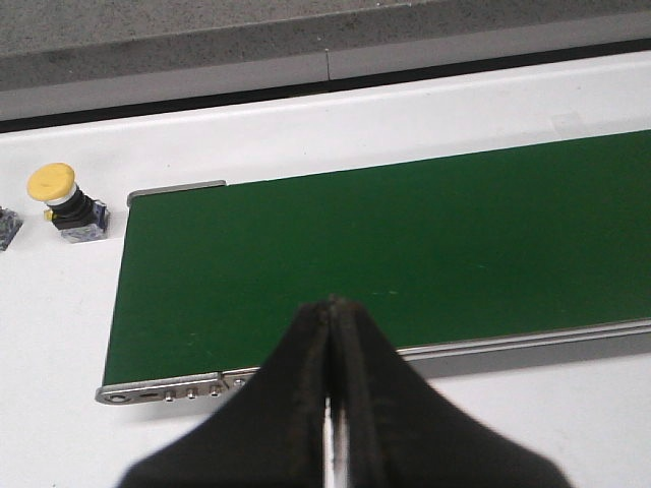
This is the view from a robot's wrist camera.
Which is farther out, the point at [571, 257] or the point at [107, 122]? -> point at [107, 122]
For this image, is the point at [298, 86] less than 0.3 m away from the camera? (Y/N) -> N
Compute the depth of the point at [467, 211] in camera coordinates. In m, please. Number only. -> 0.362
The point at [71, 360] is it farther from camera than the point at [178, 123]? (Y/N) -> N
Tell me the distance from the camera to the point at [109, 155]. In m, please. Number only. -> 0.518
